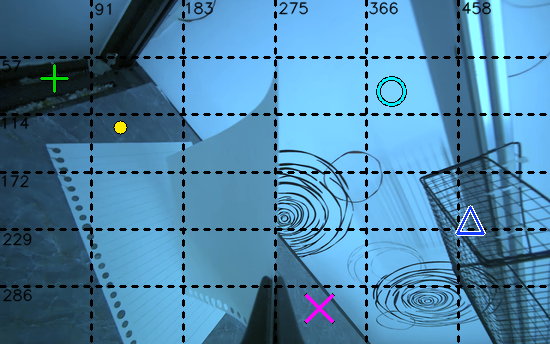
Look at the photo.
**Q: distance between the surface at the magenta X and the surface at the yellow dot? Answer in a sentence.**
The surface at the magenta X and the surface at the yellow dot sit about 55.8 cm from each other.

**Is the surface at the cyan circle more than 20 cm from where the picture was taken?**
yes

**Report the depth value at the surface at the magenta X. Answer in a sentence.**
Seen from the camera, the surface at the magenta X lies at a depth of 50.0 cm.

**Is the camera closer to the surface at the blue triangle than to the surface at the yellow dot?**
no

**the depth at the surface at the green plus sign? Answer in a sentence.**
The depth of the surface at the green plus sign is 24.5 cm.

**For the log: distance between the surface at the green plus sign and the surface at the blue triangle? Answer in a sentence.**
The surface at the green plus sign and the surface at the blue triangle are 70.9 cm apart.

